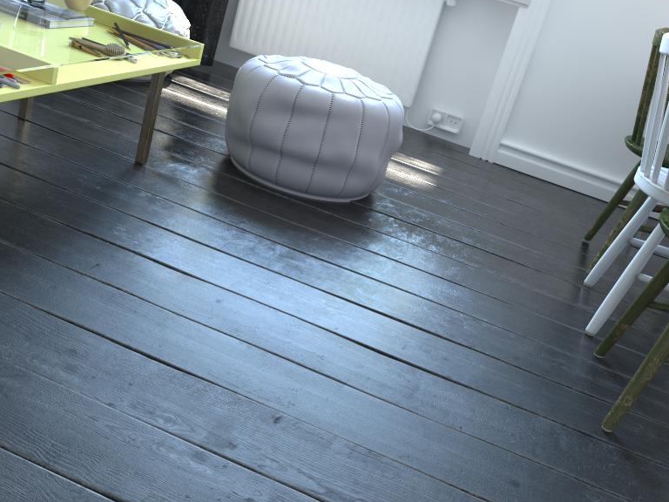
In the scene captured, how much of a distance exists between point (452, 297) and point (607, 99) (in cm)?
179

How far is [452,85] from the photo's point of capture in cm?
370

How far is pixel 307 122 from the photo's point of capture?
2369mm

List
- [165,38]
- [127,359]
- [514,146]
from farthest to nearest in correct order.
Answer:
[165,38], [514,146], [127,359]

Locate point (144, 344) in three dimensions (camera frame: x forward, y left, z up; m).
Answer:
(1.51, 0.37, -0.18)

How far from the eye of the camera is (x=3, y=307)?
150 cm

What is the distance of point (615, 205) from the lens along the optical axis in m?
2.78

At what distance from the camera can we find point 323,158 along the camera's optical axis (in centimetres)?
240

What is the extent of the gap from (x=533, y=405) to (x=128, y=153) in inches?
57.3

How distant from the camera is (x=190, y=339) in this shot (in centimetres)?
157

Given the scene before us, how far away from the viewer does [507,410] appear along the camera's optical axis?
5.41 ft

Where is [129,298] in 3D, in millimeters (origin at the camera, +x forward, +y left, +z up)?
(1651, 433, -99)

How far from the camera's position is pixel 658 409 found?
183 cm

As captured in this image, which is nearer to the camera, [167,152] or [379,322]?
[379,322]

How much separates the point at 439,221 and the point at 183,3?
1909mm

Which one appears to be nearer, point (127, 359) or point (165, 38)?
point (127, 359)

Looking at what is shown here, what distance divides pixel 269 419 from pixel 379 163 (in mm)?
1275

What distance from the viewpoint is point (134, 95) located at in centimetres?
302

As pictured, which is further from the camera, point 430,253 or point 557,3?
point 557,3

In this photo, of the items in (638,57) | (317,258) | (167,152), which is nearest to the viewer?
(317,258)

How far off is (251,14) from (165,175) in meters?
1.74

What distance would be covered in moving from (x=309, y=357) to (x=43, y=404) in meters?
0.55

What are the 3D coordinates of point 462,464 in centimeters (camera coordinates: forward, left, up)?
(144, -24, -39)
